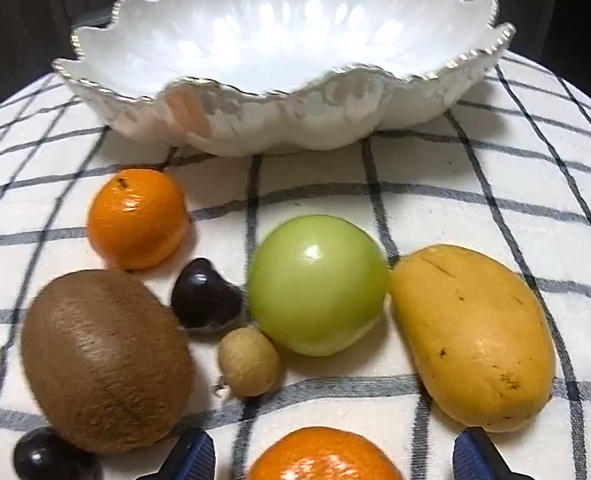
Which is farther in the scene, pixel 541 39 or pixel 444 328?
pixel 541 39

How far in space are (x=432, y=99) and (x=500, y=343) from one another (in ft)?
0.41

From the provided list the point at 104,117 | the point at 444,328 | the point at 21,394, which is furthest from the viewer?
the point at 104,117

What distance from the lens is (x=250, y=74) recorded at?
31.5cm

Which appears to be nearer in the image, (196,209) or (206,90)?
(206,90)

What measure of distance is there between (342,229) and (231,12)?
0.983 feet

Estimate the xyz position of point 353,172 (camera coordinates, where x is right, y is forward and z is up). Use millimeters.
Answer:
(30, 225, 36)

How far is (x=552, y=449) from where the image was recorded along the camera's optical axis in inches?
4.68

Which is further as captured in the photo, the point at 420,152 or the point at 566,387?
the point at 420,152

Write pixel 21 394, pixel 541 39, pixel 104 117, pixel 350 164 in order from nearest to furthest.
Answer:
pixel 21 394, pixel 104 117, pixel 350 164, pixel 541 39

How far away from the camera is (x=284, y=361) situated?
6.02 inches

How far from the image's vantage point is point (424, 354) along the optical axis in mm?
127

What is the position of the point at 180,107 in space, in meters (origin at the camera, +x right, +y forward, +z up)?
(-0.048, 0.172, 0.057)

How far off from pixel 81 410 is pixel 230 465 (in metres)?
0.05

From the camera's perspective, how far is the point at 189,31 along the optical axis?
332 millimetres

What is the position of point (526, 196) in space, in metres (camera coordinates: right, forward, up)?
(0.123, 0.209, 0.028)

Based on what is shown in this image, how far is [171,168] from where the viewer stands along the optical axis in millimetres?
240

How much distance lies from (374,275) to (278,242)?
0.03 meters

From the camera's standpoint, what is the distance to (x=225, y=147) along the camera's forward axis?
201 mm

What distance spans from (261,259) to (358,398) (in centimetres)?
5.9

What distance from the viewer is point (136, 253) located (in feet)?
0.57

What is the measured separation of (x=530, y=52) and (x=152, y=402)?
0.98 m

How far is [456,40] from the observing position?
0.27 m
